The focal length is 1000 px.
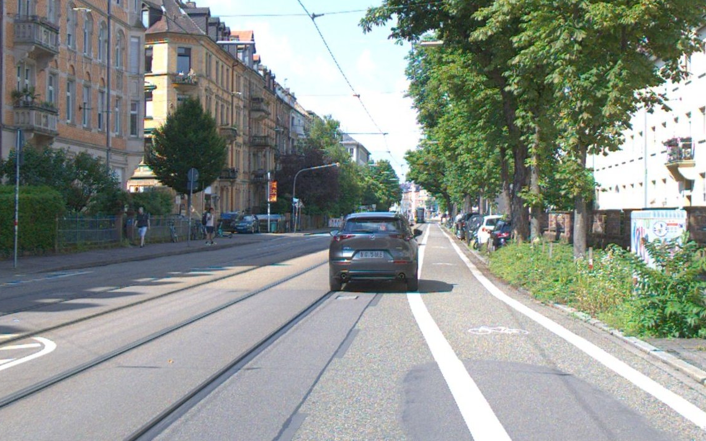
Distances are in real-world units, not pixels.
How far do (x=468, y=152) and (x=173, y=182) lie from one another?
23192 millimetres

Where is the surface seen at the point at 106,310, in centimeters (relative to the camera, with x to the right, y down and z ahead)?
(-395, 138, 1605)

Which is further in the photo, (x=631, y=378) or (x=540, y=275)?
(x=540, y=275)

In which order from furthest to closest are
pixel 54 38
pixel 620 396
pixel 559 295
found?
1. pixel 54 38
2. pixel 559 295
3. pixel 620 396

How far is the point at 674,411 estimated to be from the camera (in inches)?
320

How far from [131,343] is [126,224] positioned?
34535mm

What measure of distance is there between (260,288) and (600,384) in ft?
41.1

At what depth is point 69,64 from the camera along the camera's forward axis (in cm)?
5257

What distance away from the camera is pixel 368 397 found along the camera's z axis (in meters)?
8.35

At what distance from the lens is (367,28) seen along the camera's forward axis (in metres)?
32.8

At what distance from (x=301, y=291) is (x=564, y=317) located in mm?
6413

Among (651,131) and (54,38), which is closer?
(54,38)

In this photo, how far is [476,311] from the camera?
628 inches

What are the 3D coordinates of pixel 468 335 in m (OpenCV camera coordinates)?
(1.47, 1.39, 12.81)

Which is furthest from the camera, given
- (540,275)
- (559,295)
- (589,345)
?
(540,275)

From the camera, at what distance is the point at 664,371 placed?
33.4 feet

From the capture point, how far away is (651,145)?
5963cm

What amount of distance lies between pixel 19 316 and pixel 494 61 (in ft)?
53.5

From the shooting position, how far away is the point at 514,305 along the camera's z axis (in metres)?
17.1

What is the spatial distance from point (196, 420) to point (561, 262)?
49.6ft

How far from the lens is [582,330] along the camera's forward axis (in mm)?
13607

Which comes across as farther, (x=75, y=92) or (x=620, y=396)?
(x=75, y=92)

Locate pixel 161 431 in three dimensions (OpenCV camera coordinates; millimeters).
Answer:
(-1390, 1457, 7277)
